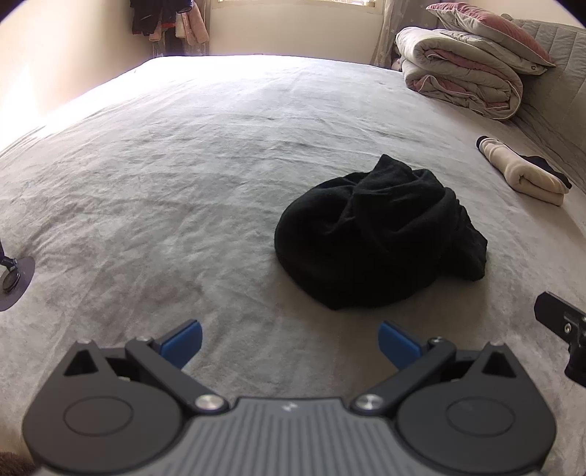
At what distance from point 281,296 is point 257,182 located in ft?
0.531

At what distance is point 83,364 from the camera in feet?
0.235

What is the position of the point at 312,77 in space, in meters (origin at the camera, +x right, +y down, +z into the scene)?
(0.081, -0.608, 0.775)

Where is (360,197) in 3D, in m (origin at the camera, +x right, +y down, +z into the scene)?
(0.052, -0.044, 0.193)

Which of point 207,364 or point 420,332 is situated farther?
point 420,332

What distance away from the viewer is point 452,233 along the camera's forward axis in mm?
185

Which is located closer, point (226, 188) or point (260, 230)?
point (260, 230)

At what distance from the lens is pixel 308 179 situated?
0.329 metres

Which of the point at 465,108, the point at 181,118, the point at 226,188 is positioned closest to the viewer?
the point at 226,188

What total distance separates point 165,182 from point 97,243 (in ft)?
0.390

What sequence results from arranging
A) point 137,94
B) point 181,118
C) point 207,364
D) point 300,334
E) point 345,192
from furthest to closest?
point 137,94 > point 181,118 > point 345,192 > point 300,334 > point 207,364

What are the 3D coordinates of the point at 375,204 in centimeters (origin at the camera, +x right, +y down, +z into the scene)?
(6.2, -3.8, 18.8)

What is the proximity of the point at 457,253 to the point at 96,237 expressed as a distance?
0.357m

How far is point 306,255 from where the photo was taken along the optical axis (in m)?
0.220

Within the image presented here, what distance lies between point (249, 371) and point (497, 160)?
57.3 centimetres

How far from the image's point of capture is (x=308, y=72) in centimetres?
83.6

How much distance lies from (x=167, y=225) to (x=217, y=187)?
80 millimetres

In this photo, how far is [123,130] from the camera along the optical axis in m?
0.447

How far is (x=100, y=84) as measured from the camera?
1385mm

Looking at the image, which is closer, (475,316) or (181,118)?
(475,316)

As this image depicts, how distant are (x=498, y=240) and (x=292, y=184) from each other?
0.904 feet

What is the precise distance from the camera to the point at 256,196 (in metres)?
0.299

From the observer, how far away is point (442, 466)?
0.036 metres
